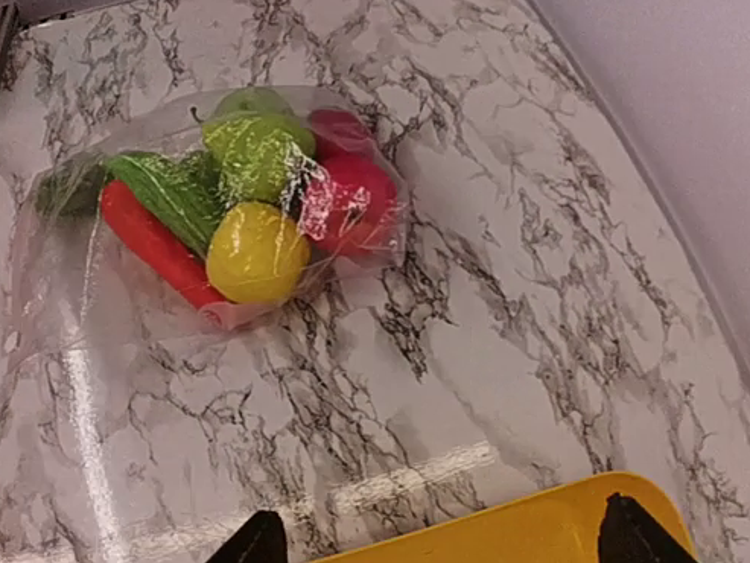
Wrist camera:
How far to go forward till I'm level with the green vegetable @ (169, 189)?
28.9 centimeters.

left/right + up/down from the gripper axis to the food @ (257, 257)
11.9 centimeters left, then 5.6 centimeters down.

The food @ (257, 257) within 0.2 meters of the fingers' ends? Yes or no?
No.

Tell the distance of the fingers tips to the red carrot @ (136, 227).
37.6 centimeters.

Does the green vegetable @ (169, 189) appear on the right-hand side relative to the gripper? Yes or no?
No.

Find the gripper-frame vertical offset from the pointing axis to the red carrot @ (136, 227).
4.5 centimeters down.

